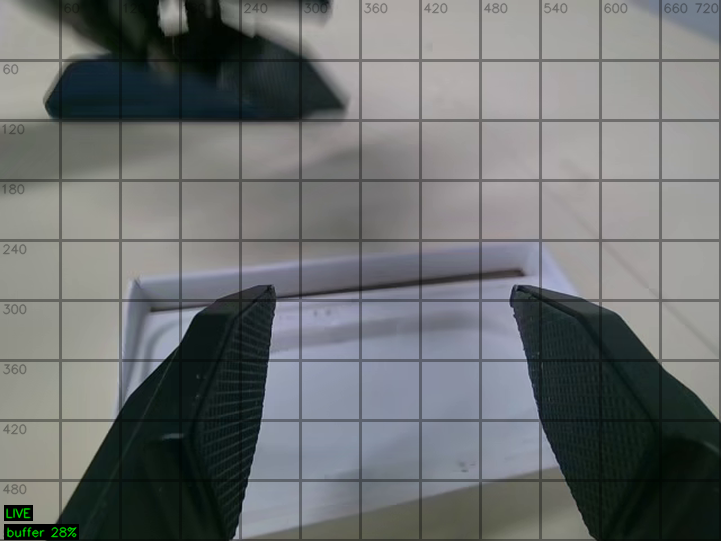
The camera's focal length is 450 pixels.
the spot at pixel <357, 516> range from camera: 12.2 centimetres.
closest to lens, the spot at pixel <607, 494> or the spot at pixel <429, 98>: The spot at pixel <607, 494>.
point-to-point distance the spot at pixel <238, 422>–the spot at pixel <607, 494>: 5.8 centimetres.
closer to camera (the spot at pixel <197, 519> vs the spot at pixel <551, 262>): The spot at pixel <197, 519>.
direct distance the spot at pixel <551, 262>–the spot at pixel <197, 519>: 20.7 centimetres.
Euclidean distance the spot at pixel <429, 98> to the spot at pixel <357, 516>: 31.3 centimetres.
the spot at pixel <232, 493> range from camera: 7.1 centimetres.
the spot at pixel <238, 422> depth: 7.3 centimetres.
